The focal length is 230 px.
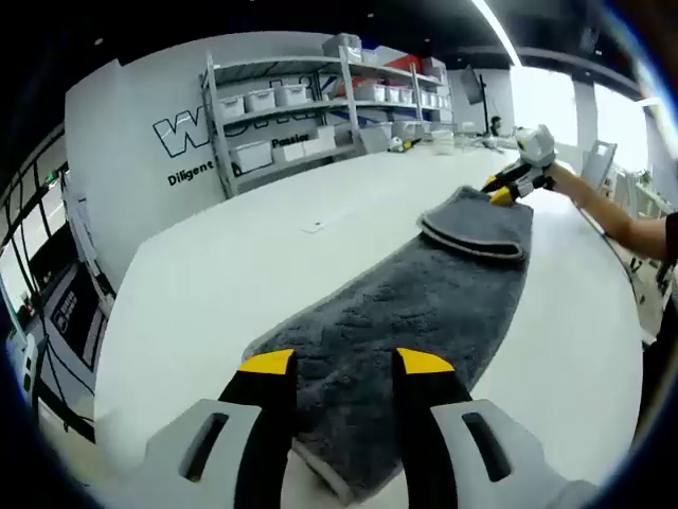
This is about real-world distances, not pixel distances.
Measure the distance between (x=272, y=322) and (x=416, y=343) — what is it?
147 mm

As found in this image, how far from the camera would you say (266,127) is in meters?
2.24

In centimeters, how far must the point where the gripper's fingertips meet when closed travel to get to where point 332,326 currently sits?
6.9

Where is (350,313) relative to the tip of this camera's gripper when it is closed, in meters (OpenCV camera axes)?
(0.009, 0.004, 0.078)

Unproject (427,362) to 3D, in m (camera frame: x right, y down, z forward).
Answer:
(0.038, 0.049, 0.090)

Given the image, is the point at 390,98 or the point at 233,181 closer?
the point at 233,181

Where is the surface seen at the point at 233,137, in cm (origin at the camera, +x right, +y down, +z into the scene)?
(-122.1, -129.5, 203.7)

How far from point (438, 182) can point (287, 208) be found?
1.369ft

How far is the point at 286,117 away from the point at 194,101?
117.7cm

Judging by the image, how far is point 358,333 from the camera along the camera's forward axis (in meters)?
0.18

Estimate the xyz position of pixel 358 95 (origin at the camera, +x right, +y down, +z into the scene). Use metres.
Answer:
(0.209, -2.197, 2.566)

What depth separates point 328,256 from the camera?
32.2cm

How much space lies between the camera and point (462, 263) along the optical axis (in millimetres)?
238

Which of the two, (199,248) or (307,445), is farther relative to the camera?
(199,248)

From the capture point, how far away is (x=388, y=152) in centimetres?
127.7

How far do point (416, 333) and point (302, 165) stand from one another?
9.294 feet

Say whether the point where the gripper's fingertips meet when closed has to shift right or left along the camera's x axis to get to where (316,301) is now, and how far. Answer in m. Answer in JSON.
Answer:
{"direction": "left", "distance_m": 0.028}

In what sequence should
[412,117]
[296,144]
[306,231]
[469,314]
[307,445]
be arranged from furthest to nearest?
[412,117] → [296,144] → [306,231] → [469,314] → [307,445]

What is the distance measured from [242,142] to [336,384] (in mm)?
2656

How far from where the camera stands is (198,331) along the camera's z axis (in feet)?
0.72

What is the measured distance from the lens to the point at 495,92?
11.522 feet

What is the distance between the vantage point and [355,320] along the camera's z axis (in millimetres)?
193

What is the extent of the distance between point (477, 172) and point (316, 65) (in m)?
2.41

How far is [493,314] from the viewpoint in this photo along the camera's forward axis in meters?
0.17

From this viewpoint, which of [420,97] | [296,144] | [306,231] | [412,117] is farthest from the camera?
[412,117]

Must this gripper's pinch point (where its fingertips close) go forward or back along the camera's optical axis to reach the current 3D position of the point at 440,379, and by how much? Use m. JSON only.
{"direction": "back", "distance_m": 0.048}

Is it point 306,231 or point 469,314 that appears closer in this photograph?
point 469,314
